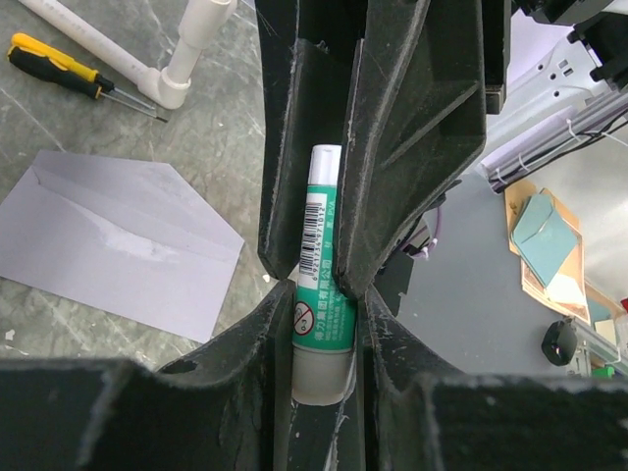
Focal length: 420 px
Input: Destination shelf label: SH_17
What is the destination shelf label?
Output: SH_17
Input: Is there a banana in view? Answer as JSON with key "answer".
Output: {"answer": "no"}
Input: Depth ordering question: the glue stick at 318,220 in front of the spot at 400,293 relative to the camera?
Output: Yes
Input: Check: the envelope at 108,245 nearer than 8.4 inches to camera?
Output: No
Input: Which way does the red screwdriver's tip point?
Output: The screwdriver is yellow and black, not red, and its tip points to the right.
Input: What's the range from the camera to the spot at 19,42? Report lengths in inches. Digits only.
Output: 18.3
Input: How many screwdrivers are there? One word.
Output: One
